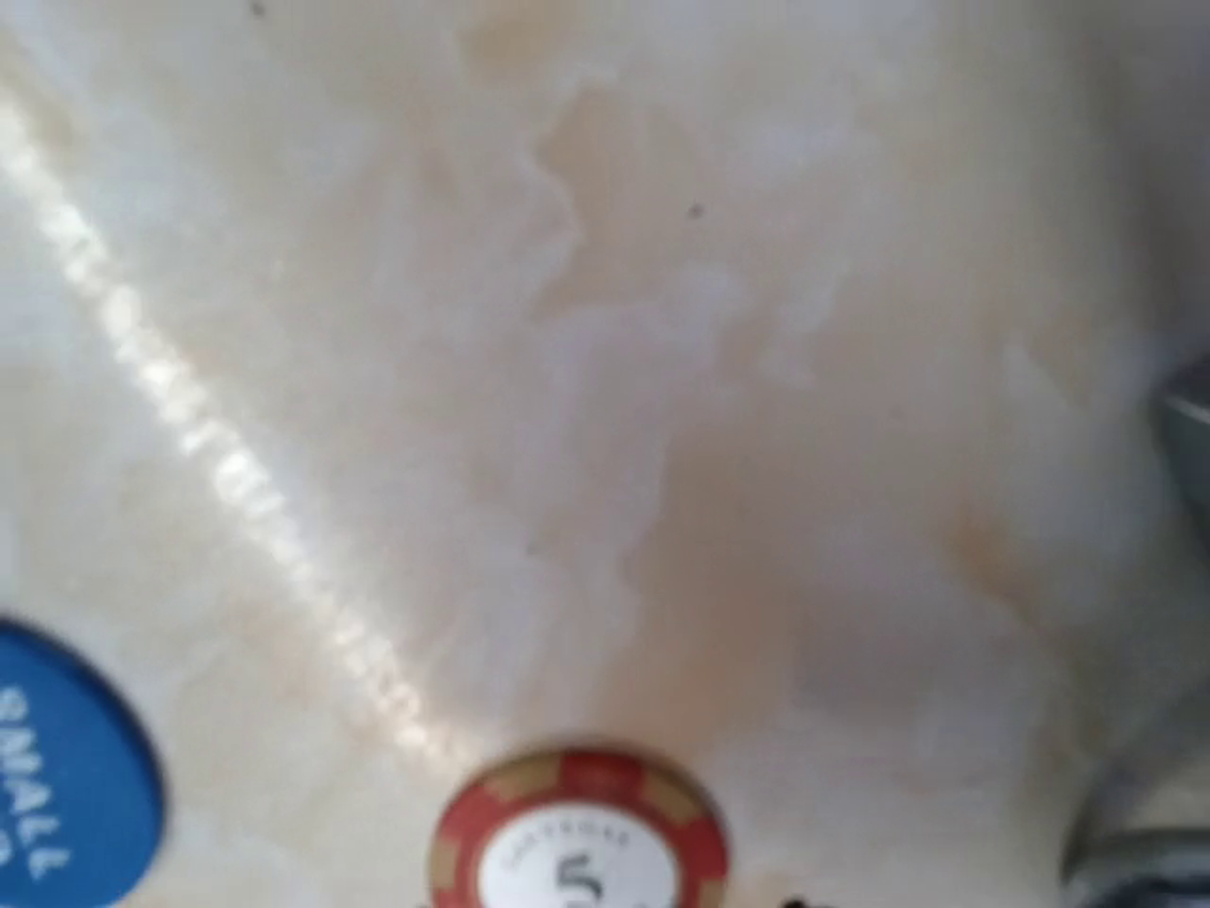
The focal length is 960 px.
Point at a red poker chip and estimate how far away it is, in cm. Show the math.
Pixel: (587, 827)
Opposite edges: (437, 828), (721, 828)
Apparent size = 721 - 437 = 284 px
True size: about 3.7 cm
Distance = focal length * true size / apparent size = 960 * 3.7 / 284 = 12.5 cm
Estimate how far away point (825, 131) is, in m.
0.096
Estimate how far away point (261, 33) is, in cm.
9.3
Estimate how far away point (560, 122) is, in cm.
9.6
